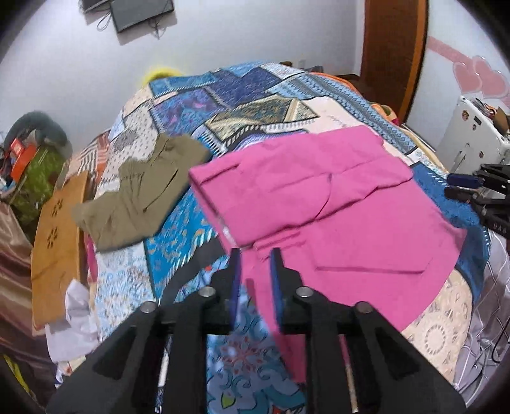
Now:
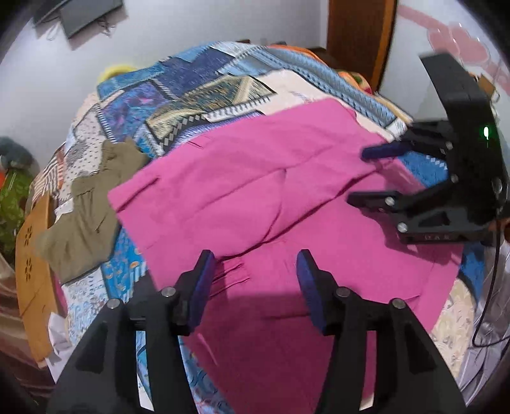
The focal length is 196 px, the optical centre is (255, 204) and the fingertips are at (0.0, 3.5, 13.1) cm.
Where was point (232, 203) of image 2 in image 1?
[293, 191]
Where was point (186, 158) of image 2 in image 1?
[259, 155]
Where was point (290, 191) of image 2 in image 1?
[334, 188]
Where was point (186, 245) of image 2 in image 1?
[261, 214]
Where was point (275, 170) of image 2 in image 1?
[324, 173]
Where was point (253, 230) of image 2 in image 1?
[308, 211]
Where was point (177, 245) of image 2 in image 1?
[252, 213]
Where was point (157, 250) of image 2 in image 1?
[236, 215]
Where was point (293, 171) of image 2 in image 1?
[336, 176]
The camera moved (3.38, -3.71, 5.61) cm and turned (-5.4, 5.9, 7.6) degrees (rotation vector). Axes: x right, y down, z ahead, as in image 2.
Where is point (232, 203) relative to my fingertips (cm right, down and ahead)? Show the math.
In image 1: (293, 191)
Lens distortion: small
Without the rotation = (293, 191) rotated by (5.4, -5.9, -7.6) degrees = (270, 169)
Shift in x = 270 − 232 = 38 px
Pixels from centre = 270 − 255 = 15 px
Depth = (focal length × move right − pixels from centre × move ahead) / shift = (196 × 3.38 − 15 × 5.61) / 38 = (662.48 − 84.15) / 38 = 578.33 / 38 = 15.2 cm
Right of the camera = (x − centre x) × depth / focal length = (232 − 255) × 15.2 / 196 = -1.8 cm
Down from the camera = (y − centre y) × depth / focal length = (203 − 204) × 15.2 / 196 = -0.1 cm
Offset = (right, down, depth) − fingertips = (-1.8, -0.1, 15.2) − (0.0, 3.5, 13.1) = (-1.8, -3.6, 2.1) cm
If I closed now, would that point be between the fingertips? no
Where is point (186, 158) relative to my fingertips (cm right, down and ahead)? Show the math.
In image 1: (259, 155)
Lens distortion: too large to triangulate
Depth by eye ≈ 16.4 cm
Right of the camera ≈ -6.2 cm
Down from the camera ≈ -4.2 cm
Offset = (right, down, depth) − fingertips = (-6.2, -4.2, 16.4) − (0.0, 3.5, 13.1) = (-6.2, -7.7, 3.3) cm
If I closed now, would that point be between the fingertips? no
